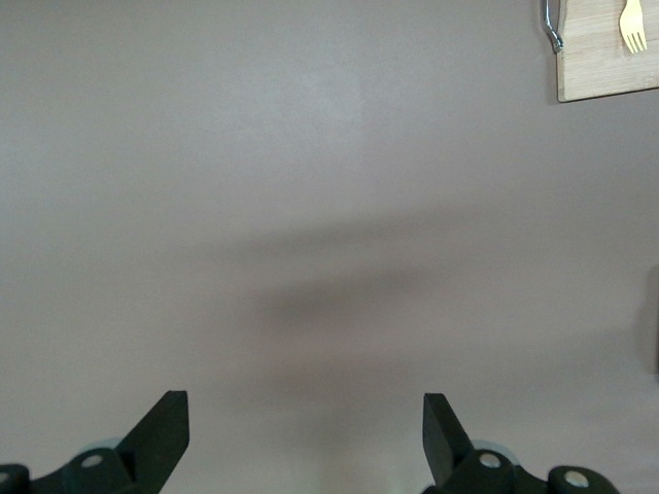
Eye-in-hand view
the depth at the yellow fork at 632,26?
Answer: I'd say 477 mm.
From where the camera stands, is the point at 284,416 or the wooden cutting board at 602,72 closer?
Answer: The wooden cutting board at 602,72 is closer to the camera.
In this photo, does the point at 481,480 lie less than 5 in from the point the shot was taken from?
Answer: Yes
